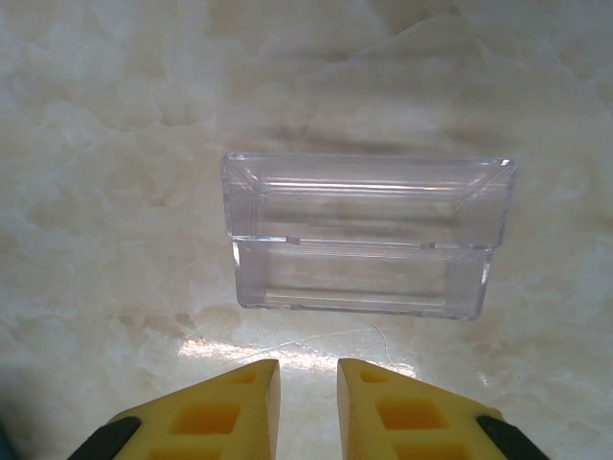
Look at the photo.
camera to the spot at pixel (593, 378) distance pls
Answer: Around 20.2 centimetres.
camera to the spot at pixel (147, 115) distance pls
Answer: Around 19.9 centimetres.
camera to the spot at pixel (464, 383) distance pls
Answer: Around 21.1 centimetres.
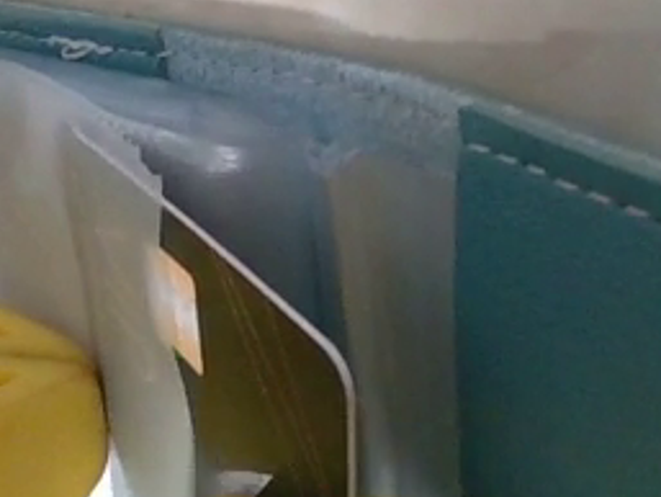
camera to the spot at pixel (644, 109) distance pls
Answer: Around 7.5 centimetres.
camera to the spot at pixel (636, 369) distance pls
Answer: Around 6.8 centimetres.
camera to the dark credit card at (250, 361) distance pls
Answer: Around 8.9 centimetres.
